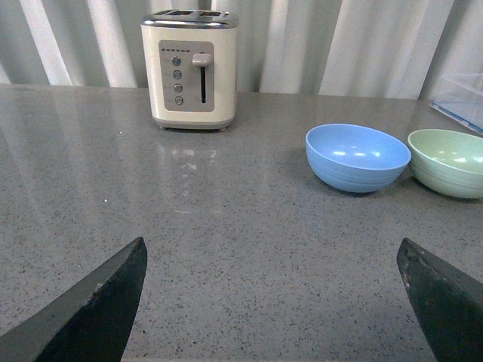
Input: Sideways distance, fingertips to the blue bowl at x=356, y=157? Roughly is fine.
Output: 16 cm to the right.
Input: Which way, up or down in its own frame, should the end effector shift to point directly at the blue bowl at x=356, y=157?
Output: Go down.
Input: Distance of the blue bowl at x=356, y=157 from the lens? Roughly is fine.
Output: Estimated at 44 cm.
